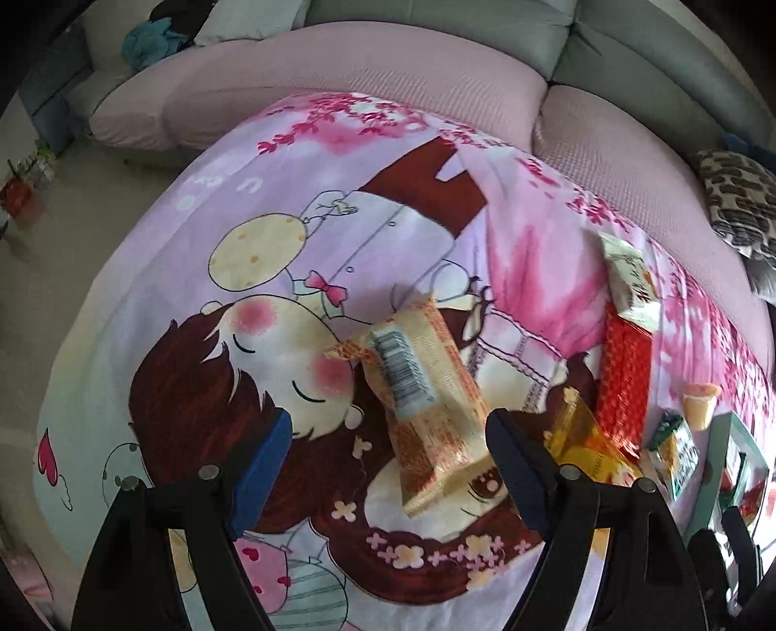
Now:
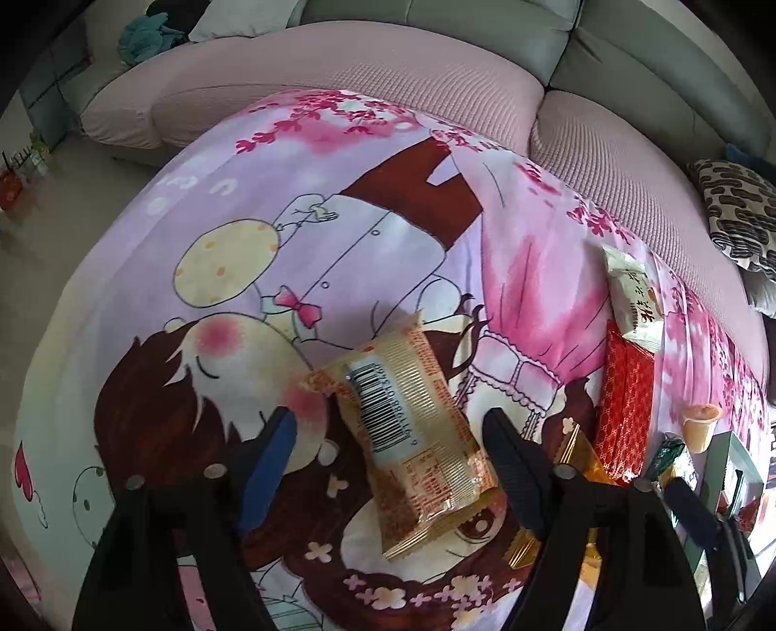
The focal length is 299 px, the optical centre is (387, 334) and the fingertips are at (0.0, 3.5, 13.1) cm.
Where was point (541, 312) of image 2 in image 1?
[543, 293]
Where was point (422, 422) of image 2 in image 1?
[437, 381]
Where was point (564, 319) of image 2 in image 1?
[564, 299]
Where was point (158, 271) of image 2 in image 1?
[192, 261]
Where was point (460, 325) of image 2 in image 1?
[468, 304]
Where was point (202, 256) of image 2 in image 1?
[235, 246]
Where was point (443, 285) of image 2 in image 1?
[453, 269]
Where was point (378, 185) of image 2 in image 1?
[392, 182]
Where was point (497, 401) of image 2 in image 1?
[503, 370]
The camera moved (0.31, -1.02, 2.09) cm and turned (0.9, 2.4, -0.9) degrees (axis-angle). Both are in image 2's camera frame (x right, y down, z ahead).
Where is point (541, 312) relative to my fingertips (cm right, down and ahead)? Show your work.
Same point in image 1: (543, 293)
Lens distortion: too large to triangulate
Estimated depth ≈ 16.8 cm
Right of the camera ≈ 9.7 cm
Down from the camera ≈ -1.4 cm
From the fingertips = (right, down, depth) − fingertips = (9.7, -1.4, 16.8) − (0.0, 3.5, 13.1) = (9.7, -4.9, 3.7) cm
Between the fingers? no
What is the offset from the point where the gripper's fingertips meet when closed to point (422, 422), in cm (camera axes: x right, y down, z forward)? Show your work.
Same point in image 1: (437, 381)
Lens distortion: small
Corrected for the turn = (437, 381) rotated by (-0.9, -2.4, 0.9) degrees = (424, 386)
Parallax in y = 386 − 422 = -36 px
Pixels from centre = 386 − 334 = 52 px
Depth = (focal length × move down − pixels from centre × move ahead) / parallax = (299 × (-1.02) − 52 × 2.09) / (-36) = (-304.98 − 108.68) / (-36) = -413.66 / (-36) = 11.5 cm
Right of the camera = (x − centre x) × depth / focal length = (422 − 387) × 11.5 / 299 = 1.3 cm
Down from the camera = (y − centre y) × depth / focal length = (422 − 334) × 11.5 / 299 = 3.4 cm
From the fingertips = (right, down, depth) − fingertips = (1.3, 3.4, 11.5) − (0.0, 3.5, 13.1) = (1.3, -0.1, -1.6) cm
Between the fingers? yes
